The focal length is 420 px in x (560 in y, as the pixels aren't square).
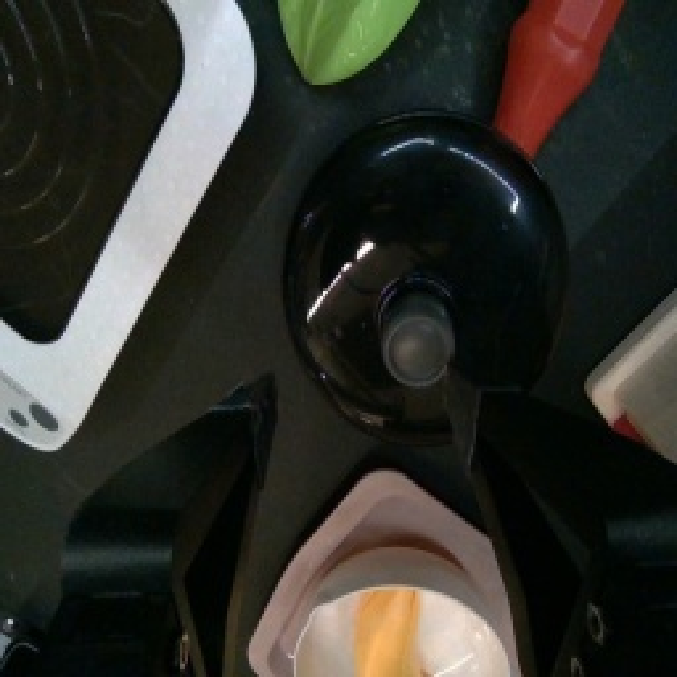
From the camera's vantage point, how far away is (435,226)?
0.131 meters

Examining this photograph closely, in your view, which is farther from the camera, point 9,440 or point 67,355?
point 9,440

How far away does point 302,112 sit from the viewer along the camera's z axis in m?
0.171

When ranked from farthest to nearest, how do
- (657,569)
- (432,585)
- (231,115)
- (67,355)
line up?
1. (432,585)
2. (67,355)
3. (231,115)
4. (657,569)

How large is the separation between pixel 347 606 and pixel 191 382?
126mm

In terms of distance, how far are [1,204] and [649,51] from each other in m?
0.250

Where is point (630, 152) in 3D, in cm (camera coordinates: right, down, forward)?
(12.0, -5.7, 17.0)

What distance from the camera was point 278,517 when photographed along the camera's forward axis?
0.234m

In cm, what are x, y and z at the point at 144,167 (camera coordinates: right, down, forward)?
(-6.9, -4.4, 14.5)

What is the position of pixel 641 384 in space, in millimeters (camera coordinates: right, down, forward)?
(138, 17, 189)

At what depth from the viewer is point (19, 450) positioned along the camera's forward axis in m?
0.229

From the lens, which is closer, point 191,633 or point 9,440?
point 191,633

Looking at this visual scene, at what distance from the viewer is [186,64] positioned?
134 mm

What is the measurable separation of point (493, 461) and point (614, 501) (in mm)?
48

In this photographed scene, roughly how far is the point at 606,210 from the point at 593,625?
0.147m

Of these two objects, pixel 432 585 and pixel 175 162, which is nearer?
pixel 175 162

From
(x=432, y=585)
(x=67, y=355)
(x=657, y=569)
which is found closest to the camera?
(x=657, y=569)

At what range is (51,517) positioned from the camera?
0.243m

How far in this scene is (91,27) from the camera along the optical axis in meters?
0.133

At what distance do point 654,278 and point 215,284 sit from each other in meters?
0.200

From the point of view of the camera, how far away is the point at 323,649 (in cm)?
24.2

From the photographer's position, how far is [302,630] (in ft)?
0.715
